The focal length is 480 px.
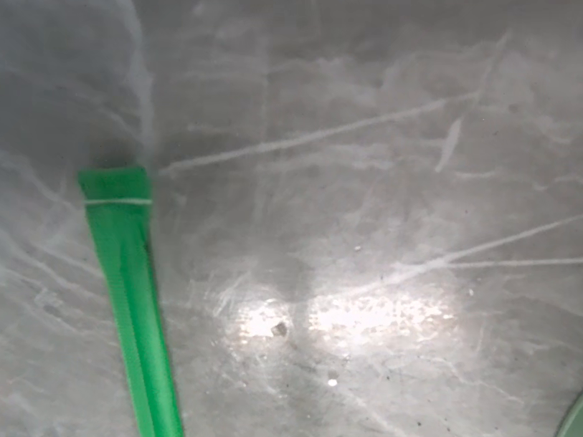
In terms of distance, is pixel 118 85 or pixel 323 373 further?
pixel 323 373

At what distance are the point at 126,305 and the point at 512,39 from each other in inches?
3.98

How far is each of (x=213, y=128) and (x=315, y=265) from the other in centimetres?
3.7

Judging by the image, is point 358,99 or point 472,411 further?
point 472,411

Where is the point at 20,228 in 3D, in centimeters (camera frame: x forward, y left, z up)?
(11.3, 6.0, -0.3)

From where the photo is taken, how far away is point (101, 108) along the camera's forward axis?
0.344 feet

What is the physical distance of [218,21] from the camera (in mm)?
100

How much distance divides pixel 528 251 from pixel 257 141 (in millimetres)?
71

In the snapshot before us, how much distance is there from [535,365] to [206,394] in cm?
9.4

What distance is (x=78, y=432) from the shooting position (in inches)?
5.25

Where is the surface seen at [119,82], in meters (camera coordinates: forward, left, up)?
(0.103, 0.034, 0.024)

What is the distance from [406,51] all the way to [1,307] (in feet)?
0.35

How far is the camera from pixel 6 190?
0.361 ft

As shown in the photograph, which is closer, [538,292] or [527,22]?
[527,22]

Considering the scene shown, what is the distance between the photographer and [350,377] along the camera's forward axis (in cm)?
12.9

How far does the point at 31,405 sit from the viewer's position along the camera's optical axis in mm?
130

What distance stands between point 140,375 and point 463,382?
9.0 cm

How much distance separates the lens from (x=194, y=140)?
0.352ft

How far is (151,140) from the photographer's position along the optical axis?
0.11m

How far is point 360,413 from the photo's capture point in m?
0.13

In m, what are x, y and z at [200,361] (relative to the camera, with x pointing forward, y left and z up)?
(0.126, 0.024, -0.036)
